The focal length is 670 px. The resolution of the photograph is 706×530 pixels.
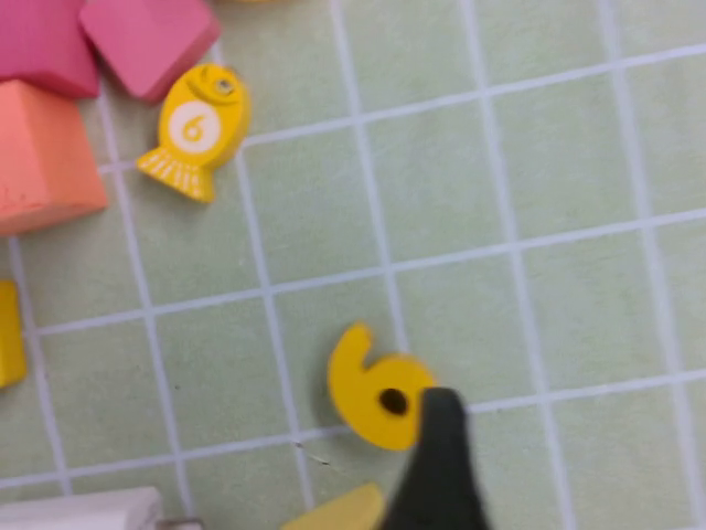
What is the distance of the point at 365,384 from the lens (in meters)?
0.195

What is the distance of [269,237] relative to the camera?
206mm

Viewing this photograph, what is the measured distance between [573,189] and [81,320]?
0.156 metres

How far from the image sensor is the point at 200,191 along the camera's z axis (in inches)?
7.73

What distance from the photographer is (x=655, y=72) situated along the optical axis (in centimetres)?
19.6

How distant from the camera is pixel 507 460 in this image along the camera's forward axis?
0.202 metres

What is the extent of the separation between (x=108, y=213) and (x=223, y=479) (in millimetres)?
90

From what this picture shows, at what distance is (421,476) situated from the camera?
8.5cm

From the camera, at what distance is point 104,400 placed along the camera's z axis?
21.1 centimetres

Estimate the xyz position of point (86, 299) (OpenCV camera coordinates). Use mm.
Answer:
(-84, 9, 211)

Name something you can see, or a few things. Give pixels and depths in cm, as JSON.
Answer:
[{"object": "pink block", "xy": [149, 38], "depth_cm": 19.7}, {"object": "orange cube", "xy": [44, 155], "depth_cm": 18.3}, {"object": "green checked table", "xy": [530, 166], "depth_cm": 20.0}]

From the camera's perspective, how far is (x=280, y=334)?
0.207 metres

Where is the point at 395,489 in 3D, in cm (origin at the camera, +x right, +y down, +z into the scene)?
(1.2, 6.6, 20.4)

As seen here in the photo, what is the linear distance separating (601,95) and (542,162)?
0.083ft

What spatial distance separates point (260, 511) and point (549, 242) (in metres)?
0.120
